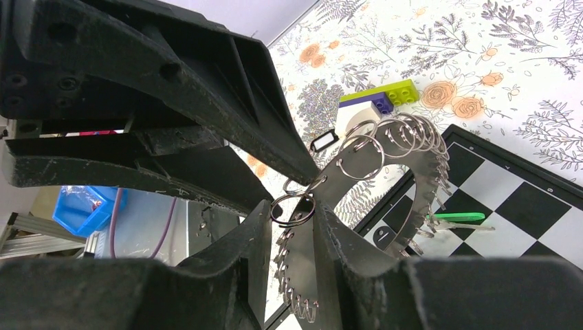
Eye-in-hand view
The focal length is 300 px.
Query: Need to know how much deeper the point at (505, 183) is than the point at (143, 48). Answer in cm. Round it.
Result: 15
Query: Need to know how much deeper the point at (377, 155) is than the point at (476, 295). Answer in cm. Round it.
Result: 13
Query: Could you work out the distance between the point at (311, 176) and the point at (505, 183), in cm? Round it.
Result: 21
Query: Tell me the distance from the camera to the point at (311, 176). Answer in cm. Round it.
Result: 14
Query: Camera-to-point at (1, 109) range, in cm? Round it.
Result: 11
Query: What is the depth value of the point at (158, 52), in cm? Round it.
Result: 10
Query: How far is the point at (476, 295) to the point at (143, 48), in cm? Round it.
Result: 11
Query: From the point at (158, 52), how far is the point at (377, 155), in cm? Round it.
Result: 12
